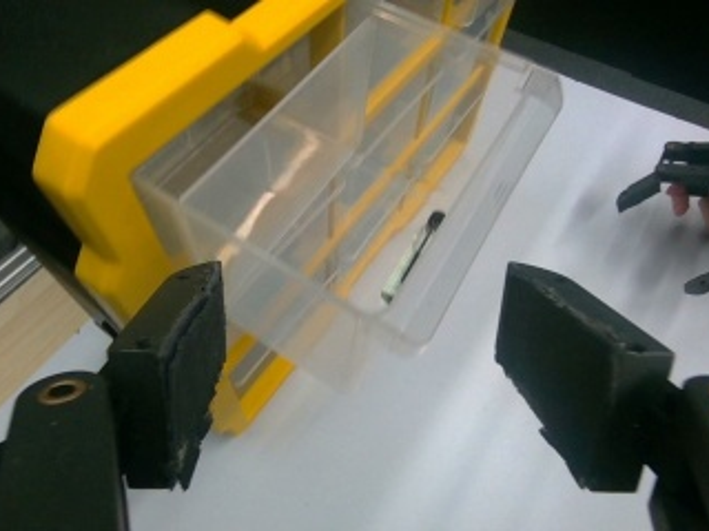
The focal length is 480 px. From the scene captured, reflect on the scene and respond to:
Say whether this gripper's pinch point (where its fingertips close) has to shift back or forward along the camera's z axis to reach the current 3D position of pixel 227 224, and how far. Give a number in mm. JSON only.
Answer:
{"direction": "forward", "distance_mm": 53}

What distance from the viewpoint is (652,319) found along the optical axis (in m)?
0.465

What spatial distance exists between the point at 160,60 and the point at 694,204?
584 mm

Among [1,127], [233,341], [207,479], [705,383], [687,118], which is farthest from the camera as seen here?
[687,118]

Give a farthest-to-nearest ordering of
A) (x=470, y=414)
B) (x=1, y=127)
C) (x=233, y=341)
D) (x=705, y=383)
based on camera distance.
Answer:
(x=470, y=414) → (x=233, y=341) → (x=1, y=127) → (x=705, y=383)

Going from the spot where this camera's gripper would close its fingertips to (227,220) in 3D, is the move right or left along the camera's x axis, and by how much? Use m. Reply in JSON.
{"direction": "left", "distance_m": 0.046}

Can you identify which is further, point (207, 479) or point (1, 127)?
point (207, 479)

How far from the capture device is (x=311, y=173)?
0.208 meters

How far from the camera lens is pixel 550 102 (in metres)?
0.171

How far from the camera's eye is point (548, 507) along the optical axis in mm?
374

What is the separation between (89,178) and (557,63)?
129.6 cm

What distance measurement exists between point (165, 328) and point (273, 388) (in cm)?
32.3

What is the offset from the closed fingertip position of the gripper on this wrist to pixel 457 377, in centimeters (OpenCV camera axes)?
(8.7, 8.9, 30.9)

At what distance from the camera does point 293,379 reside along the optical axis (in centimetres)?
40.8

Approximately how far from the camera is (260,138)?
0.522ft

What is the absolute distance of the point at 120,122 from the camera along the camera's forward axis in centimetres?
12.2

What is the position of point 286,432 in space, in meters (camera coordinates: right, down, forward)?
(-0.055, 0.135, 0.386)

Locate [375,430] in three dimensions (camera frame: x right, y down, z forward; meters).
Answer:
(0.016, 0.135, 0.394)

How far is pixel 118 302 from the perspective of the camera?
156 millimetres

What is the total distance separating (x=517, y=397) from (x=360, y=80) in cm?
31.6

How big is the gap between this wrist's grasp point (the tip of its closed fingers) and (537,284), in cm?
3.9

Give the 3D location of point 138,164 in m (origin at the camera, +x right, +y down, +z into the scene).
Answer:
(-0.062, -0.029, 0.133)

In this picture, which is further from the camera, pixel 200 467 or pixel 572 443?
pixel 200 467

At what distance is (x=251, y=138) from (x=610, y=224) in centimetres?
47.3

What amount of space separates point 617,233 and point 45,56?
52.7cm

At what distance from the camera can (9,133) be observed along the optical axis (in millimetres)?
135
